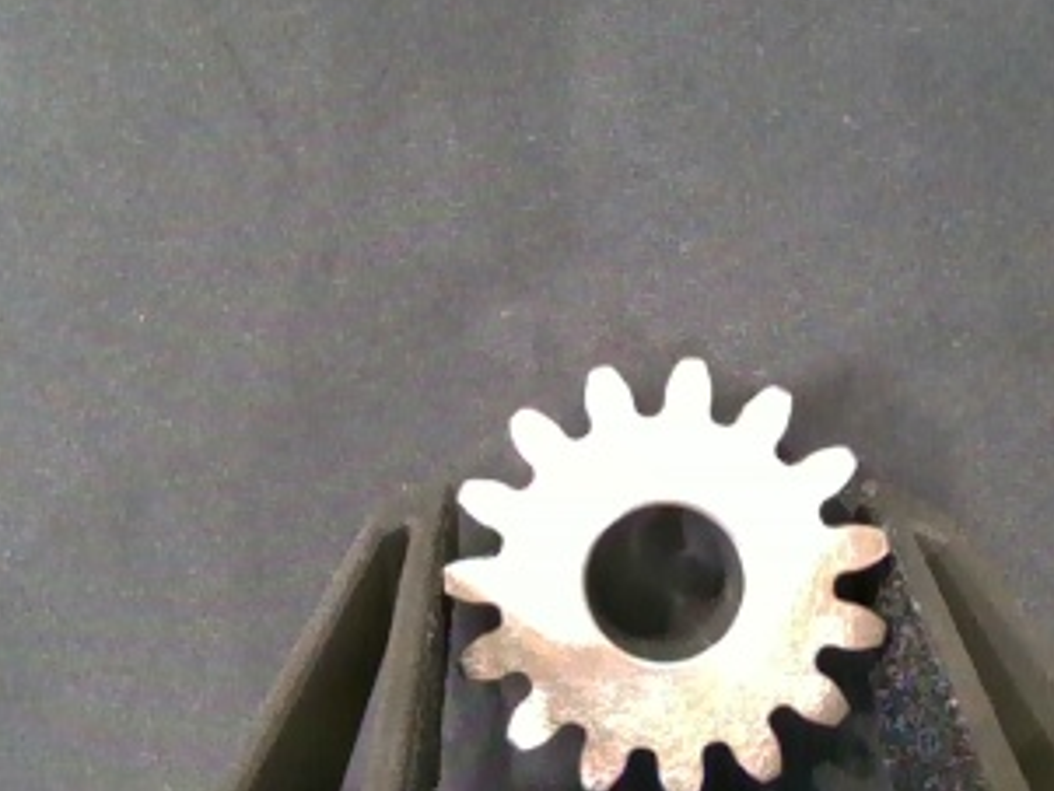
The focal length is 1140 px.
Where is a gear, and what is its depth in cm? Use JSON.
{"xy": [670, 677], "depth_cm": 10.9}
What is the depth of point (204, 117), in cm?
13.1
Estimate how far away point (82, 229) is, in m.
0.133
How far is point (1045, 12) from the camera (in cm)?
12.7
